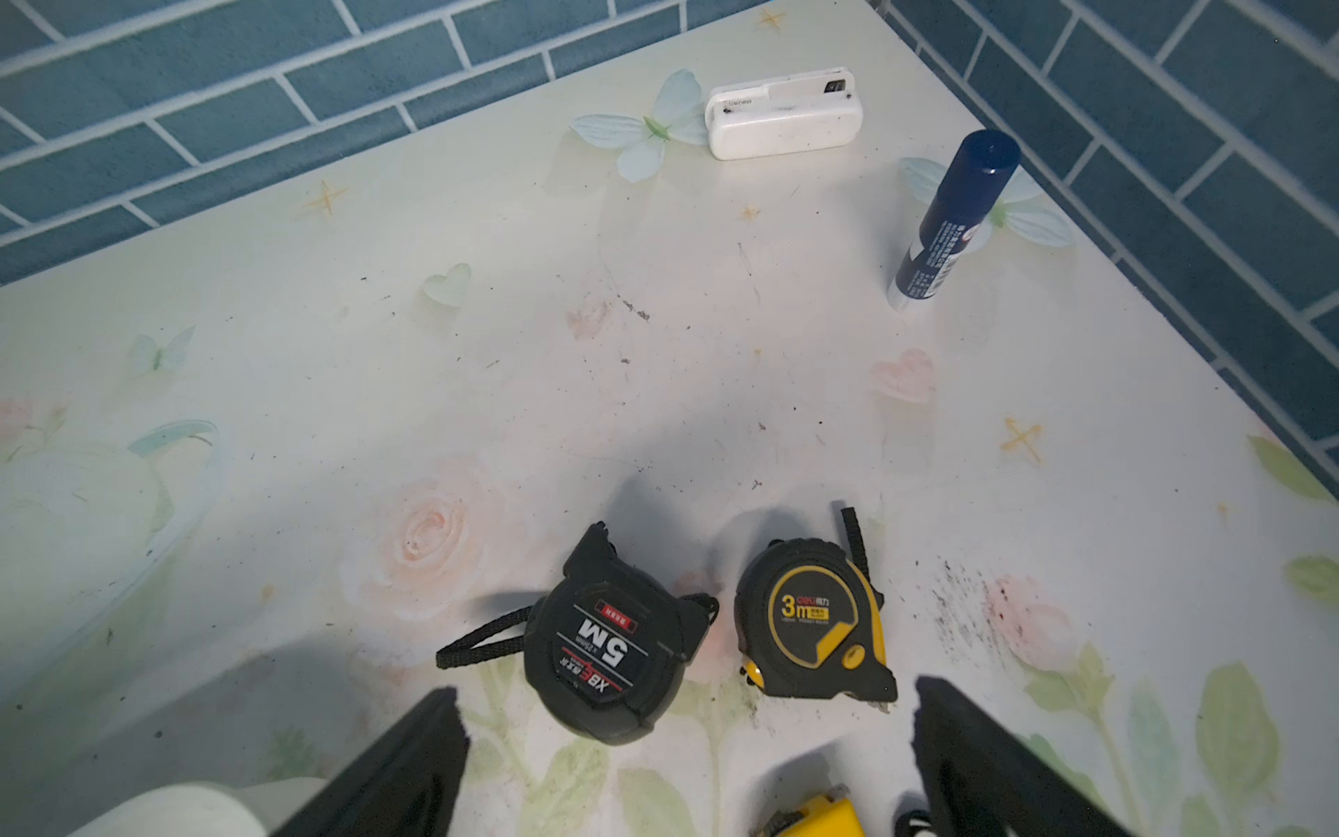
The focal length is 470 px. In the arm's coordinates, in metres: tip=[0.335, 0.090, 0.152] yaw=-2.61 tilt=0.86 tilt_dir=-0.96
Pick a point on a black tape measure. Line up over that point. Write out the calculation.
Black tape measure: at (806, 600)
Going straight down, the gripper lands at: (705, 669)
Gap right in the image ~ 0.045 m
Gap up in the image ~ 0.028 m
Image right, in the arm's axes = (cos(yaw), sin(yaw)) = (cos(-2.61), sin(-2.61)) = (-0.862, -0.507)
Image up, in the arm's axes = (-sin(yaw), cos(yaw)) = (0.507, -0.862)
Move = gap right * image right + gap up * image up = 0.045 * (-0.862, -0.507) + 0.028 * (0.507, -0.862) = (-0.025, -0.047) m
New position = tip + move = (0.335, 0.090) + (-0.025, -0.047) = (0.310, 0.043) m
Length of the move = sqrt((-0.025)**2 + (-0.047)**2) = 0.053 m
Lined up to begin with (within 0.02 m)? 0.053 >= 0.02, so no
